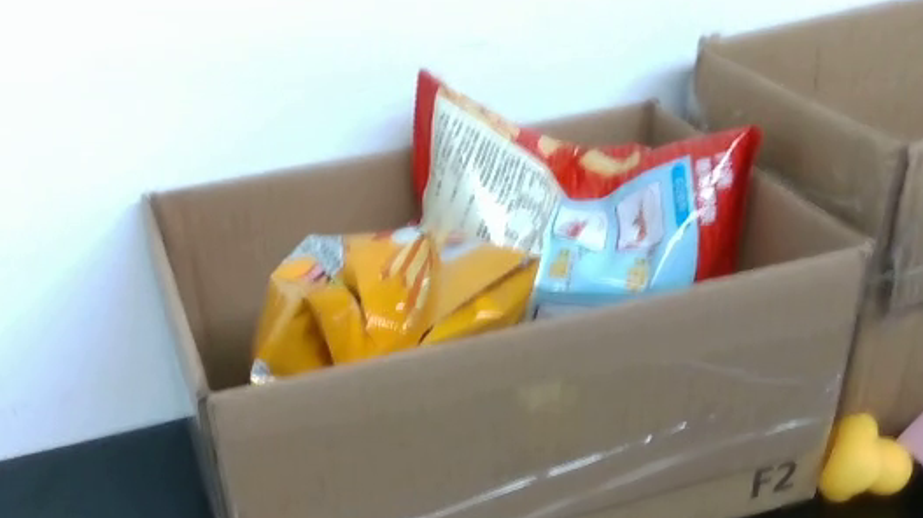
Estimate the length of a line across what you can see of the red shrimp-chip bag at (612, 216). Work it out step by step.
Actual span ~ 17.7 cm
Opposite edges: (415, 183), (738, 237)
Span in the image = sqrt((738 - 415)**2 + (237 - 183)**2) = 327 px
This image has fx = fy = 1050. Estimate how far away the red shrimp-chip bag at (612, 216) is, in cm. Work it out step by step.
Distance from the camera = focal length * actual span / span in the image = 1050 * 17.7 / 327 = 56.8 cm
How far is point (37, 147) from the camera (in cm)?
55.5
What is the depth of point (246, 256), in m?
0.595
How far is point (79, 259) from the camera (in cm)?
59.5
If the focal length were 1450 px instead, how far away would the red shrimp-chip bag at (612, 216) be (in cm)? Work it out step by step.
Distance from the camera = focal length * actual span / span in the image = 1450 * 17.7 / 327 = 78.5 cm
